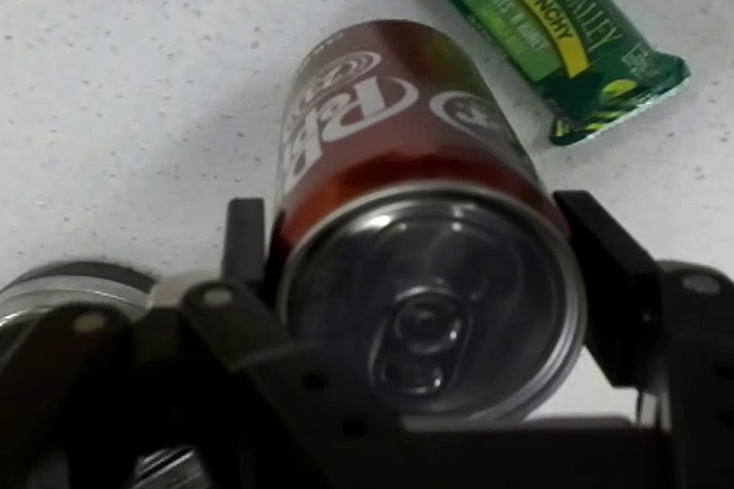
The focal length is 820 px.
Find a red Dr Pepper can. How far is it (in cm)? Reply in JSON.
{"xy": [423, 260], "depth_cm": 14.6}
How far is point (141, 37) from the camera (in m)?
0.335
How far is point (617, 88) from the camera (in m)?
0.303
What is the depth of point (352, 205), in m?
0.144
